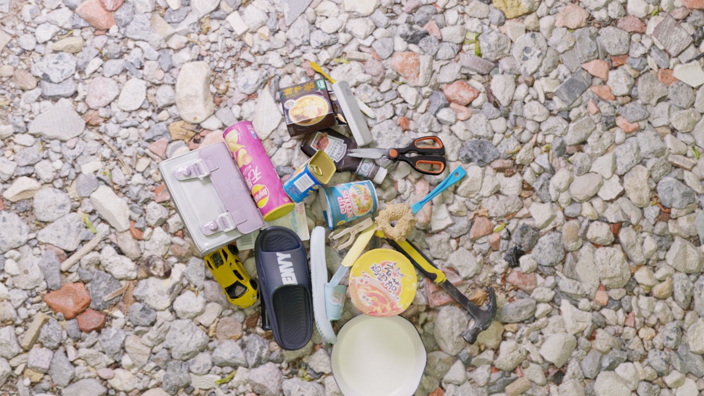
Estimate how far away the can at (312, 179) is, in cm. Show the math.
Edge pixels: (288, 196), (331, 158)
Actual size across the line of sight ≈ 11.8 cm
Size in the image = sqrt((331 - 288)^2 + (196 - 158)^2) = 57 px
Focal length ≈ 500 px
Depth = focal length * actual size / size in the image = 500 * 11.8 / 57 = 103.5 cm
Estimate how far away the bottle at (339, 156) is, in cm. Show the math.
Edge pixels: (306, 135), (385, 176)
Actual size across the line of sight ≈ 19.6 cm
Size in the image = sqrt((385 - 306)^2 + (176 - 135)^2) = 89 px
Depth = focal length * actual size / size in the image = 500 * 19.6 / 89 = 110.1 cm
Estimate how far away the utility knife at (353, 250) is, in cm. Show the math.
Edge pixels: (375, 224), (330, 284)
Actual size across the line of sight ≈ 15.8 cm
Size in the image = sqrt((375 - 330)^2 + (284 - 224)^2) = 75 px
Depth = focal length * actual size / size in the image = 500 * 15.8 / 75 = 105.3 cm
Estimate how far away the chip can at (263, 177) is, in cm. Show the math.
Edge pixels: (235, 123), (282, 217)
Actual size across the line of sight ≈ 22.0 cm
Size in the image = sqrt((282 - 235)^2 + (217 - 123)^2) = 105 px
Depth = focal length * actual size / size in the image = 500 * 22.0 / 105 = 104.8 cm
